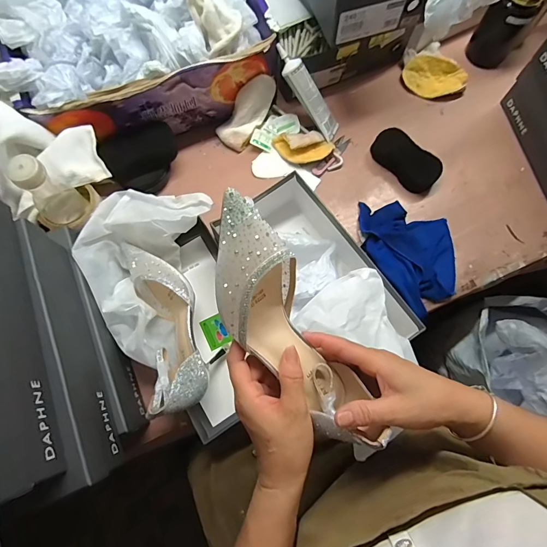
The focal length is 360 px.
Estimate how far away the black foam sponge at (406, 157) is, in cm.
63.9
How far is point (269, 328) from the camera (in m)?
0.286
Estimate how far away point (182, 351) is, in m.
0.484
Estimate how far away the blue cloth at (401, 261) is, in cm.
59.8
